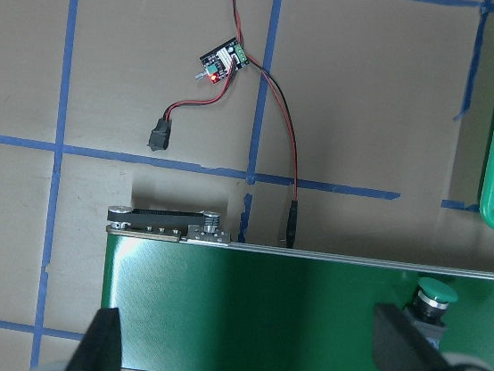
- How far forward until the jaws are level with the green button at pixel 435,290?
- 24.8 cm
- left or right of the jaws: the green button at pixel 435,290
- Right
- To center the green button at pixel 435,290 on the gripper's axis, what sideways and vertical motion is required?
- 21.2 cm right, then 9.6 cm down
